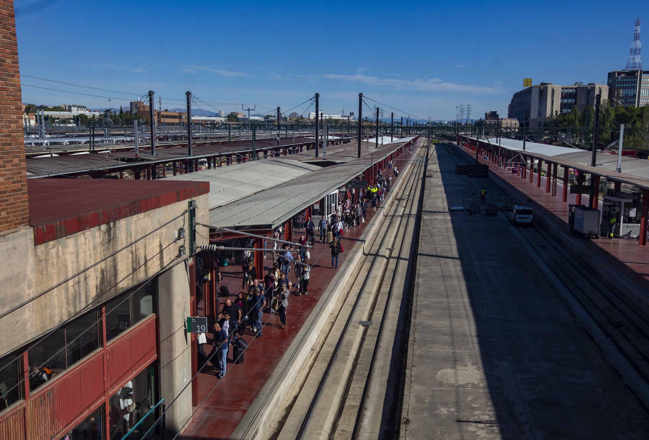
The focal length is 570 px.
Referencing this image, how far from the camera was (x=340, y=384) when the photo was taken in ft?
39.3

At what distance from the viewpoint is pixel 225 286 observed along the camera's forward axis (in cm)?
1608

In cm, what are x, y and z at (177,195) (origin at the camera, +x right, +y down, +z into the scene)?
(-234, -40, 903)

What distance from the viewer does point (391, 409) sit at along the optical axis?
37.0 feet

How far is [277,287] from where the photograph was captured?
1481cm

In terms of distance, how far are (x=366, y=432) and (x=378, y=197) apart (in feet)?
90.4

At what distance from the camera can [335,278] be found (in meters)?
18.5

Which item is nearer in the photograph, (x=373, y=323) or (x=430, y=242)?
(x=373, y=323)

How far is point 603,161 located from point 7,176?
36545mm

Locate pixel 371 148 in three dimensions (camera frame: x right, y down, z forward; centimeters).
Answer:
(514, -787, 6203)

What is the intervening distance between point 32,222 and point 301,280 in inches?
438

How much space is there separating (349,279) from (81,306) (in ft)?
46.7

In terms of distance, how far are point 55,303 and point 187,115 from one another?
29192mm

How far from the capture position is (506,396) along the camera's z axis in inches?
446

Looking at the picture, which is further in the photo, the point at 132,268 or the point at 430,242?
the point at 430,242

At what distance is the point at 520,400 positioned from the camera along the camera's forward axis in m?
11.1

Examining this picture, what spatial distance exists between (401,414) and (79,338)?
5996mm

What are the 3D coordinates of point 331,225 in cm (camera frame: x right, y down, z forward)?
(30, 23, 2316)

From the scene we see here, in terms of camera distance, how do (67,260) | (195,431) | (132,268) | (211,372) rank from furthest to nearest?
(211,372) → (195,431) → (132,268) → (67,260)

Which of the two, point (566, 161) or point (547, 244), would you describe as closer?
point (547, 244)

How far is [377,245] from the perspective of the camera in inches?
1057

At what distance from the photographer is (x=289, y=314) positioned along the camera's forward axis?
48.9 ft

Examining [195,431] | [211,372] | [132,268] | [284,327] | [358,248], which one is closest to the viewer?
[132,268]
